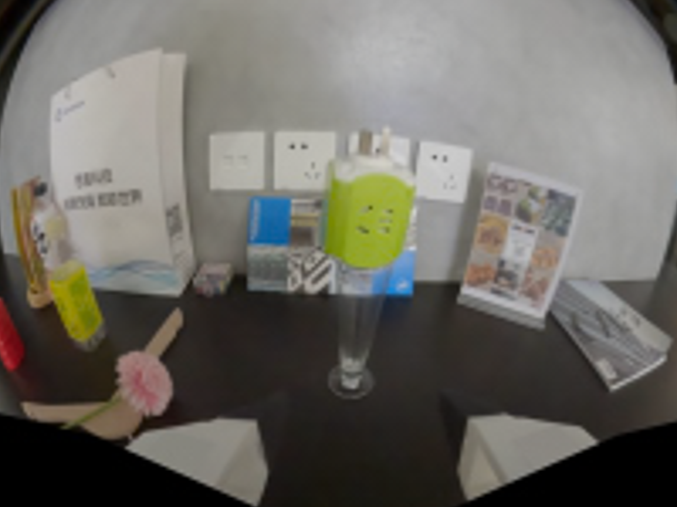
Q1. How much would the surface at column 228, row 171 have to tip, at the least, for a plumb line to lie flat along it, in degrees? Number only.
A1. 1

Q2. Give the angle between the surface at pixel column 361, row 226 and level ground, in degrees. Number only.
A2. 83

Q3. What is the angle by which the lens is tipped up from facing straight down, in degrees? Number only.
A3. 65

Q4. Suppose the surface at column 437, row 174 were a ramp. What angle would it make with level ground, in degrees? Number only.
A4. 90

